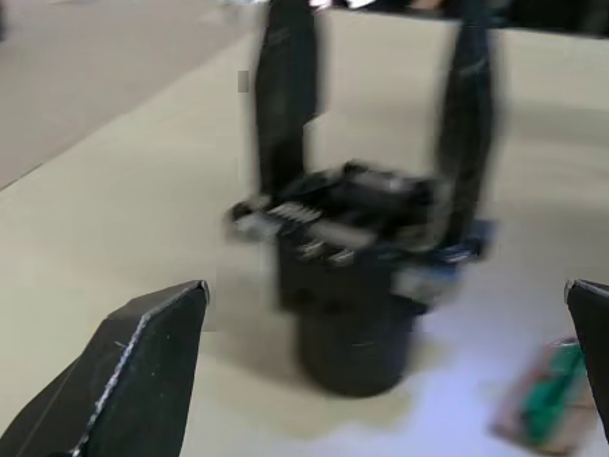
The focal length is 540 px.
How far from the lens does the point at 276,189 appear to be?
186mm

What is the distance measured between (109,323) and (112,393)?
0.01 metres

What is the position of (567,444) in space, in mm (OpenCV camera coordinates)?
(89, 73, 169)

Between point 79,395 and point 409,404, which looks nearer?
point 79,395

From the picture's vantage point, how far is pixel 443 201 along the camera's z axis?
0.15 metres

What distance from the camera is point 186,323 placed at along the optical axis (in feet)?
0.30

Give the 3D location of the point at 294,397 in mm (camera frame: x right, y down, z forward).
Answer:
(-4, 61, 191)

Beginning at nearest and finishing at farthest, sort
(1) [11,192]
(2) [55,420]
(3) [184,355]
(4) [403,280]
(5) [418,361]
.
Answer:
1. (2) [55,420]
2. (3) [184,355]
3. (4) [403,280]
4. (5) [418,361]
5. (1) [11,192]

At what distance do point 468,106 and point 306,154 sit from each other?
2.79 inches

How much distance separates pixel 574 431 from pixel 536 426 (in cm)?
1.6

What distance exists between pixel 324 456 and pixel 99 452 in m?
0.12

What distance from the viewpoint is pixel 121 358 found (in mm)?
70

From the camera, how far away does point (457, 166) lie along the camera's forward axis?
14.1cm

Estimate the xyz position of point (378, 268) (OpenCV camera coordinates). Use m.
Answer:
(0.022, 0.012, 0.154)

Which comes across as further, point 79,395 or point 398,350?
point 398,350

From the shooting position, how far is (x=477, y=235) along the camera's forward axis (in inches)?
6.30

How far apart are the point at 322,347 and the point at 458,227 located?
6.4 cm

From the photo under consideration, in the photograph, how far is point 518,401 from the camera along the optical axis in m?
0.18

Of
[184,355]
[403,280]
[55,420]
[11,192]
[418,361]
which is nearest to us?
[55,420]

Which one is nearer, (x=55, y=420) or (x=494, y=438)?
(x=55, y=420)

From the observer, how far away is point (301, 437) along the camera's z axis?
0.18 metres

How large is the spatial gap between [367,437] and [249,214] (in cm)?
8.5

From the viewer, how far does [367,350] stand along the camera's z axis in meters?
0.17
